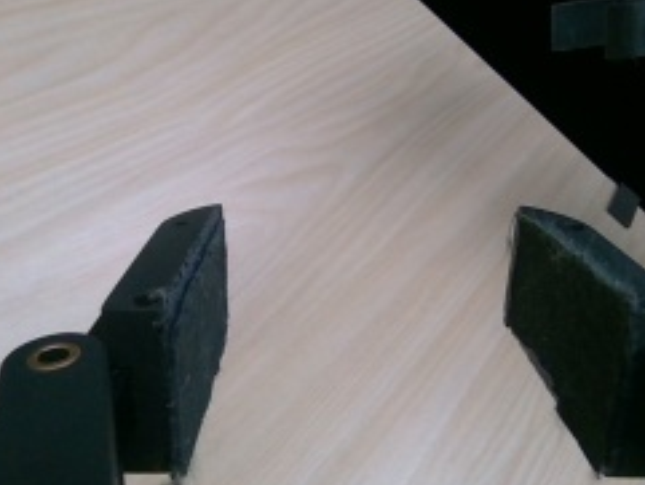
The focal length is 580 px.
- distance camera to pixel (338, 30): 407 mm.
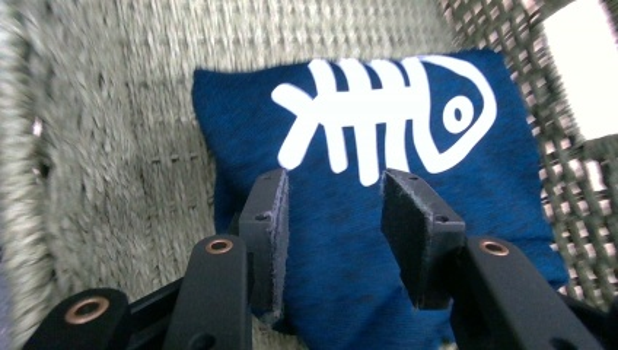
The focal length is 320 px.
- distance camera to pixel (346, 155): 154 mm.
